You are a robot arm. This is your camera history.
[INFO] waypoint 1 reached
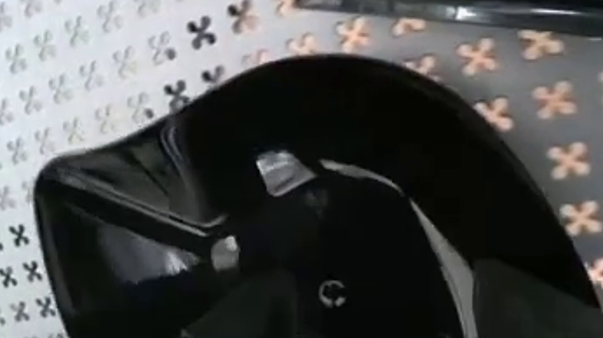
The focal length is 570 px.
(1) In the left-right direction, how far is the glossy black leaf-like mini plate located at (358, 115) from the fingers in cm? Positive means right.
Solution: -0.4
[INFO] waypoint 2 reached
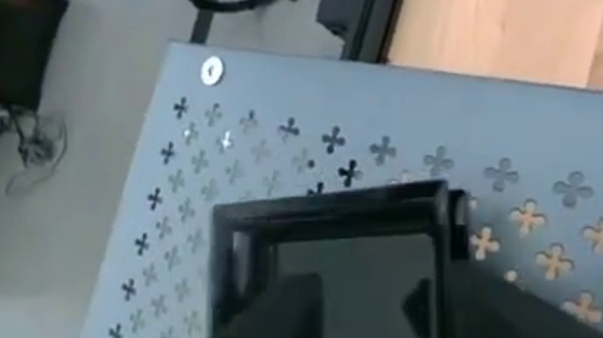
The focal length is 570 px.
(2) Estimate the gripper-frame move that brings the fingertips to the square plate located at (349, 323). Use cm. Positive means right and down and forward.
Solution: [-0.5, 1.9, 1.3]
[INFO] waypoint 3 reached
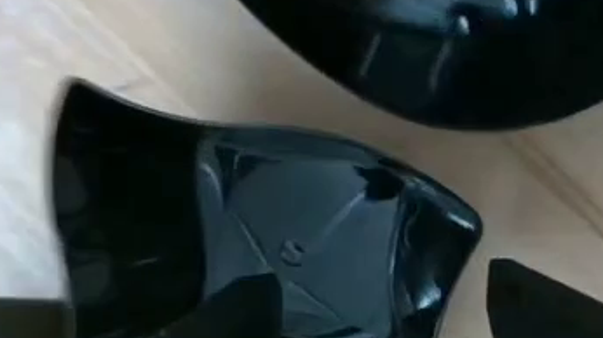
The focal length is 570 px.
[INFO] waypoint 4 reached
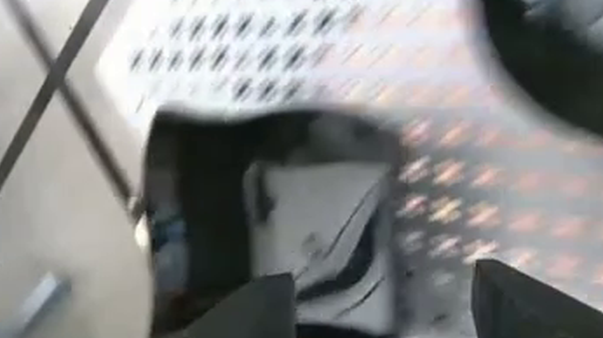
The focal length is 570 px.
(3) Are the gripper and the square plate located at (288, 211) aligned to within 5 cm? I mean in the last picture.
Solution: Yes
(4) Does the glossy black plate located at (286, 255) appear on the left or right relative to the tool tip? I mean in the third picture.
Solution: left
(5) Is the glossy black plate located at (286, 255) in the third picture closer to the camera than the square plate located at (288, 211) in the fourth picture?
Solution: Yes
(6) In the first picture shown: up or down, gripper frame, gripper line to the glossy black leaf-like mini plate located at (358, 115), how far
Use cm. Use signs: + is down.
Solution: -3.1
